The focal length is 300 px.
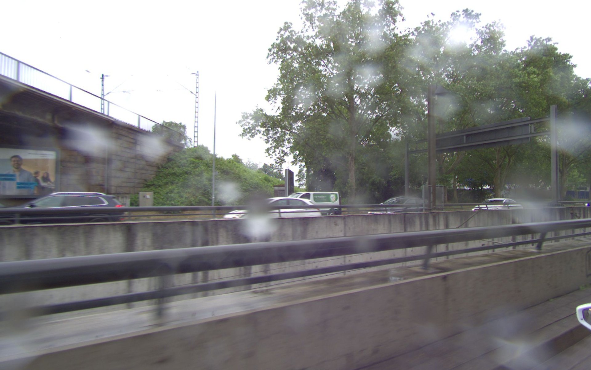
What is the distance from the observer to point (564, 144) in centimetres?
5437

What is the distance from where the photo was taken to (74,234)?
773cm

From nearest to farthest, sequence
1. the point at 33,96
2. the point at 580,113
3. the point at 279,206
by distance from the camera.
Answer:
the point at 279,206 < the point at 33,96 < the point at 580,113

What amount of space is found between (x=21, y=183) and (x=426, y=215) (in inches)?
859

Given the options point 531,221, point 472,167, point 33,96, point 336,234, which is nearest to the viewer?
point 336,234

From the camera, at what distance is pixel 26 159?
16.9 metres

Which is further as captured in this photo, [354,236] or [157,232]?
[354,236]

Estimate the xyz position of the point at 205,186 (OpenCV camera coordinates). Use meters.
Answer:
(-7.33, -0.08, 24.17)

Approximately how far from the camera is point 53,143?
17805mm

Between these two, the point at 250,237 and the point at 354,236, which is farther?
the point at 354,236

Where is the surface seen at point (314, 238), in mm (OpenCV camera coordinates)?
(630, 1836, 11405)

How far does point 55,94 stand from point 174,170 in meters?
10.4

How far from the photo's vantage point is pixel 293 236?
1096 centimetres

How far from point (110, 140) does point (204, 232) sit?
14.9 m

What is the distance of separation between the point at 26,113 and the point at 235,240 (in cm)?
1391

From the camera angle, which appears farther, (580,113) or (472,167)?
(472,167)

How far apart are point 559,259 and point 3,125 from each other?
25264mm

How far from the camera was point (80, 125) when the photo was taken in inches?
735

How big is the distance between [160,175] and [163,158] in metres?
2.38

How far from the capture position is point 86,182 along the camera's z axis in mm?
18599

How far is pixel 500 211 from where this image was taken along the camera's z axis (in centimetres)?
1837

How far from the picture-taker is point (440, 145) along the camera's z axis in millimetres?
29595

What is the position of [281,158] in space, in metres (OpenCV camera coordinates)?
(-1.53, -2.65, 28.71)
